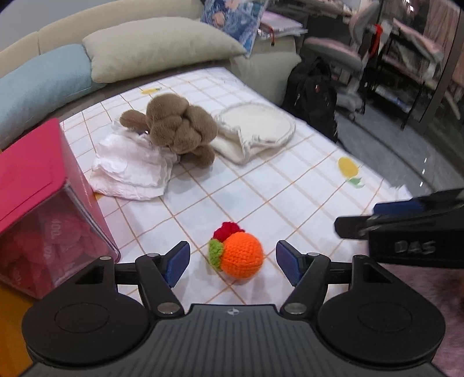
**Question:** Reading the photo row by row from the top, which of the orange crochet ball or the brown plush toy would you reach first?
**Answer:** the brown plush toy

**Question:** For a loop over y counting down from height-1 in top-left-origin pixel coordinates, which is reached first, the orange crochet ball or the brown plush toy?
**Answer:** the orange crochet ball

